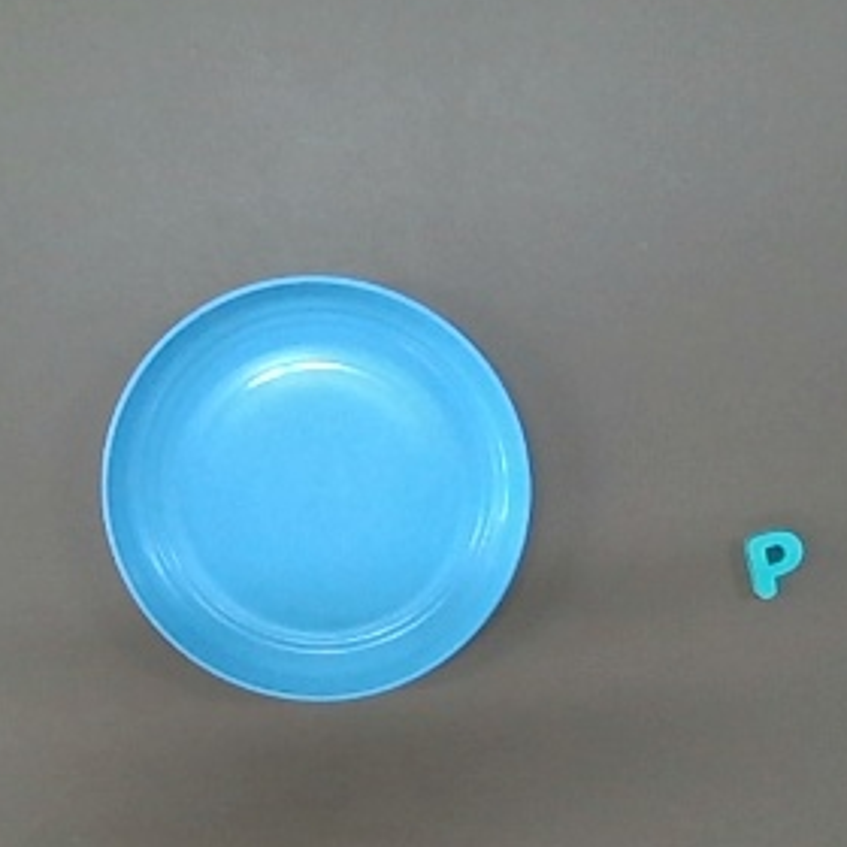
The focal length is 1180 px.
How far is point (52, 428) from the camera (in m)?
0.561
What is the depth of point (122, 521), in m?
0.548
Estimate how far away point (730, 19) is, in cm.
52.5
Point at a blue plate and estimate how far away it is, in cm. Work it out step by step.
Pixel: (313, 464)
Endpoints: (104, 490), (530, 490)
Size in pixels = 530 - 104 = 426 px
Real size ~ 19.7 cm
Distance from the camera = focal length * real size / size in pixels = 1180 * 19.7 / 426 = 54.6 cm
